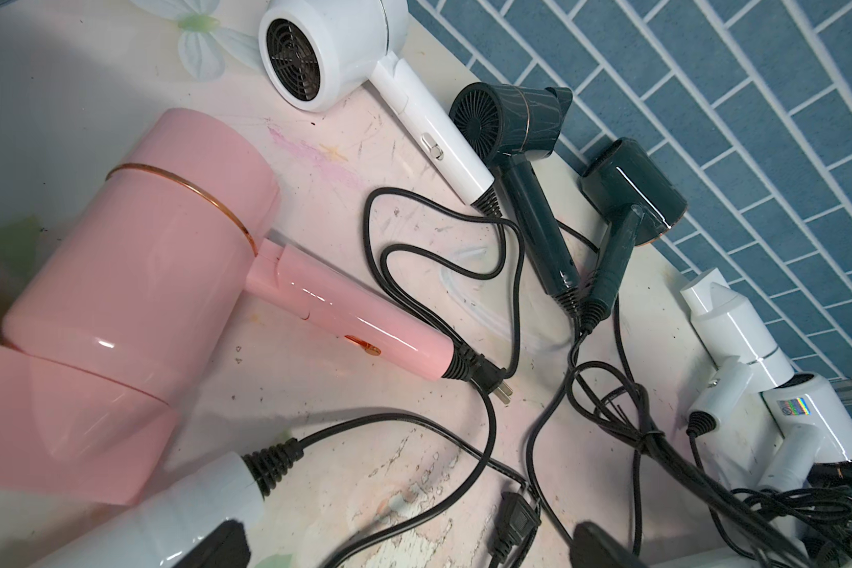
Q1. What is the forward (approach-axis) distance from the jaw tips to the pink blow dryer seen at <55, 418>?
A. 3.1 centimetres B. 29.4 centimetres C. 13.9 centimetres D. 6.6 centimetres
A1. A.

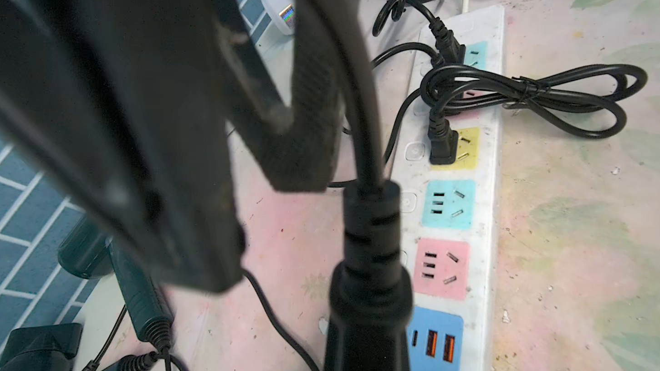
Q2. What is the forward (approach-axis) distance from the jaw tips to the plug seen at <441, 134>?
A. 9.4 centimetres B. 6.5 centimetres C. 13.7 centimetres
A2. C.

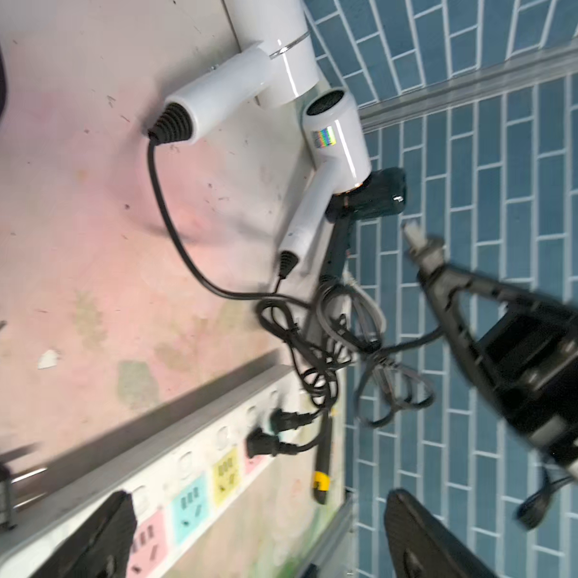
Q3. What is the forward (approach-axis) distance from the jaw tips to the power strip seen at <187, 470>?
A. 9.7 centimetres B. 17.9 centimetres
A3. A.

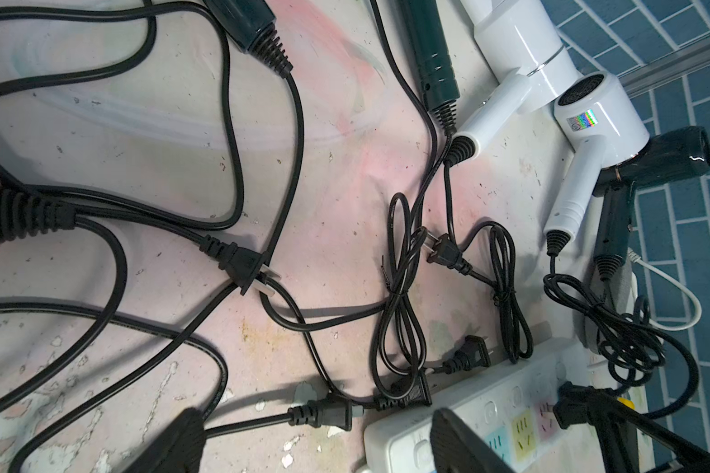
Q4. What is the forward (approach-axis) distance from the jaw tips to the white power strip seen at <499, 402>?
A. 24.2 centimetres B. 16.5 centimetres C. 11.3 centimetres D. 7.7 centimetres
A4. C.

